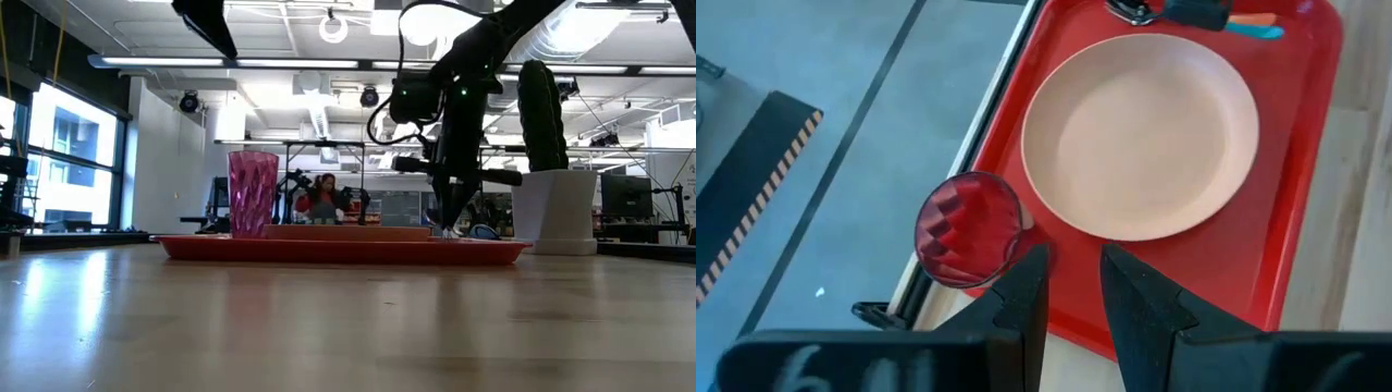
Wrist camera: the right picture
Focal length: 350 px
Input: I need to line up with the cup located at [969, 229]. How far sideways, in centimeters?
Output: The arm's lateral step to align the jaws with the cup located at [969, 229] is 7.5 centimeters to the left.
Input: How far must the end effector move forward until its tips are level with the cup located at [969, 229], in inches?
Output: Ignoring sideways offset, the cup located at [969, 229] is ahead of the fingertips along the tool axis by 6.8 inches.
